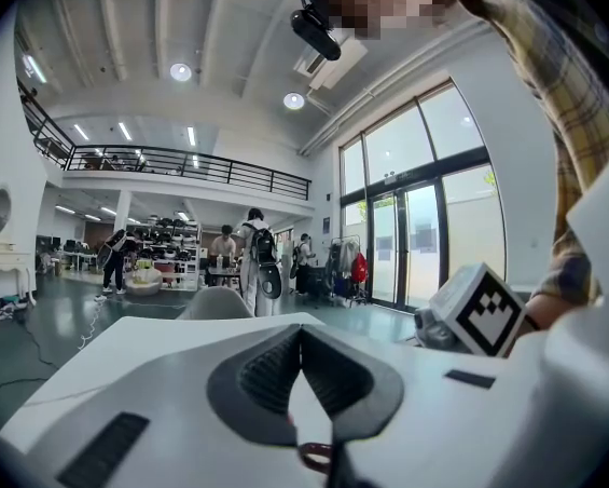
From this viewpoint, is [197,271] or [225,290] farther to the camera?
[197,271]

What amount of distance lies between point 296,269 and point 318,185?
8.669ft

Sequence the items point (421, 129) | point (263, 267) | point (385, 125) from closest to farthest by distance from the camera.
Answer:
point (263, 267), point (421, 129), point (385, 125)

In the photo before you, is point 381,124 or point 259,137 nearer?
point 381,124

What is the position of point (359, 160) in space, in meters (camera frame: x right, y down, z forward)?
(1.456, -2.208, 3.915)

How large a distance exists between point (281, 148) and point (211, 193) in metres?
2.73

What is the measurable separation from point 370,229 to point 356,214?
657mm

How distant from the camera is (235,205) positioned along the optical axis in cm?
429.5

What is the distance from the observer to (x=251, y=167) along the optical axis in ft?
14.42

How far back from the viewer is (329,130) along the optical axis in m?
4.00

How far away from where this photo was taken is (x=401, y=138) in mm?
2852

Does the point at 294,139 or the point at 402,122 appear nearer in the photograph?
the point at 402,122

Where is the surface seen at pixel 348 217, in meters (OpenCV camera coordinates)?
(1.167, -0.699, 4.190)

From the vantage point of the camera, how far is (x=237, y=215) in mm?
5667

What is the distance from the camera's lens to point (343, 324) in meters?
2.34

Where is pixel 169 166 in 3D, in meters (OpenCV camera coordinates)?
(-3.727, -2.154, 3.478)

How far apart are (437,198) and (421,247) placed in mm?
905

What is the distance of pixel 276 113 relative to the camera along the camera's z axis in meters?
4.53

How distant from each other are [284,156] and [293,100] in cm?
182.0

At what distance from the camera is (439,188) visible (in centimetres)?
225.9

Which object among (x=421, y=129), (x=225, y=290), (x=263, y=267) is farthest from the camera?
(x=421, y=129)

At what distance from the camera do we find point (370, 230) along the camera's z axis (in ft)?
11.47

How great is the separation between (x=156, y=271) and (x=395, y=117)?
6.44 metres
